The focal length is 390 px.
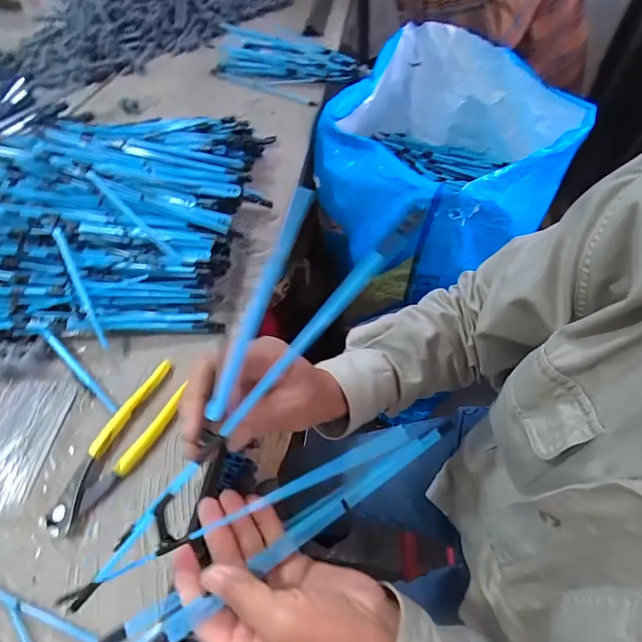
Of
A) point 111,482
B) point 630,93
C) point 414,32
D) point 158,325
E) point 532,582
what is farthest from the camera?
point 630,93

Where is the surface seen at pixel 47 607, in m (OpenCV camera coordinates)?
(-0.210, 0.219, 0.303)

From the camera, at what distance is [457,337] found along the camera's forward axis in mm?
371

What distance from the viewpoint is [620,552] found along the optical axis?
20.3 centimetres

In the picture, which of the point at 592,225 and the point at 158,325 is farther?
the point at 158,325

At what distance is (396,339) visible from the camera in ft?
1.144

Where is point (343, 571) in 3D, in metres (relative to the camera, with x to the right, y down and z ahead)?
(0.014, 0.159, 0.250)

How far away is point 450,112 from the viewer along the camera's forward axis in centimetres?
74.0

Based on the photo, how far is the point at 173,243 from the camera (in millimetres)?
430

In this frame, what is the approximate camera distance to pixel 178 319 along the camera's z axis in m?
0.431

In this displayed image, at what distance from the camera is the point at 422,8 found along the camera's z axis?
752 millimetres

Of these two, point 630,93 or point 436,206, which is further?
point 630,93

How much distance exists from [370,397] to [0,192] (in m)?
0.445

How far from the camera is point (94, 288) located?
42.9cm

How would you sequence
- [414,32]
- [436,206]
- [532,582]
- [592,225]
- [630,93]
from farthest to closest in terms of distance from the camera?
1. [630,93]
2. [414,32]
3. [436,206]
4. [532,582]
5. [592,225]

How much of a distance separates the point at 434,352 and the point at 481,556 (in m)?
0.218

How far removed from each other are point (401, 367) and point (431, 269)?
0.328 meters

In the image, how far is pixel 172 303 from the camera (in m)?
0.438

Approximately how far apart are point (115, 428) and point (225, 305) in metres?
0.166

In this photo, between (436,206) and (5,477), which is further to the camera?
(436,206)

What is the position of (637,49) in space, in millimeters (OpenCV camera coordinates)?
(861, -738, 1075)

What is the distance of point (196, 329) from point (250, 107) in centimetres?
44.9

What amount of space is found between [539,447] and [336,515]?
0.144m
